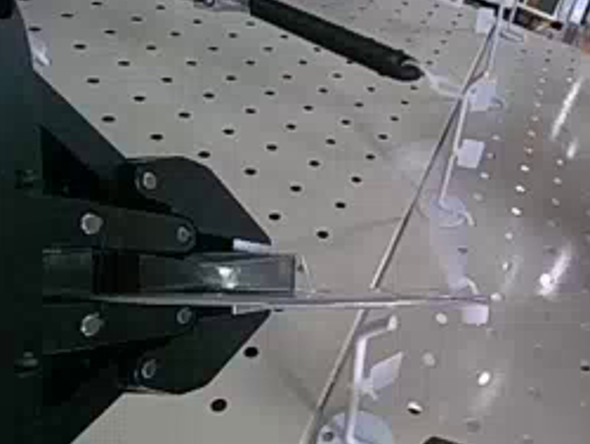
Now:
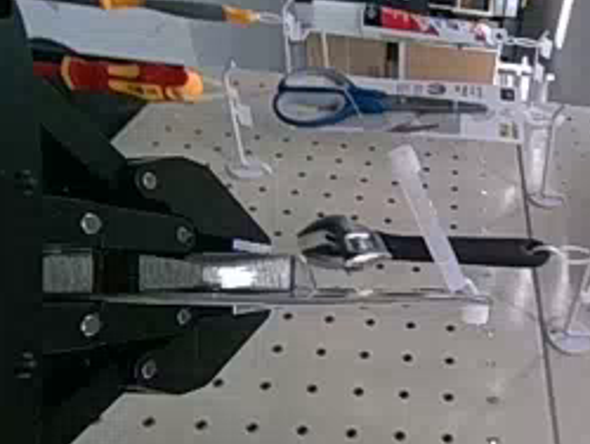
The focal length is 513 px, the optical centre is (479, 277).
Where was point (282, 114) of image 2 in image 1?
out of view
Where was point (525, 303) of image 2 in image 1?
[409, 170]
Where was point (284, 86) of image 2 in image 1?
out of view
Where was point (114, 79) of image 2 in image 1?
out of view
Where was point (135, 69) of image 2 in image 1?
out of view
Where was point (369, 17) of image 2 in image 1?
out of view
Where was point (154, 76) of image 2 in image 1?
out of view
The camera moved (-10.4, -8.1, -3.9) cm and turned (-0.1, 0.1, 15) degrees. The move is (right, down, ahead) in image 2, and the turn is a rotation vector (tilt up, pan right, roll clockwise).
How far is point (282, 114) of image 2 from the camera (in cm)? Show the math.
In image 1: out of view, so can't triangulate
Depth: about 41.4 cm
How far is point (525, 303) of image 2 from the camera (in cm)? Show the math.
In image 1: (409, 170)
Lens distortion: small
Without the rotation = (409, 170) rotated by (0.1, -0.1, -15) degrees = (383, 191)
Parallax in x = 383 - 525 = -142 px
Pixels from centre = 383 - 479 = -96 px
Depth = (focal length * move right - pixels from centre * move ahead) / parallax = (513 * (-10.4) - (-96) * (-3.9)) / (-142) = (-5335.2 - 374.4) / (-142) = -5709.6 / (-142) = 40.2 cm
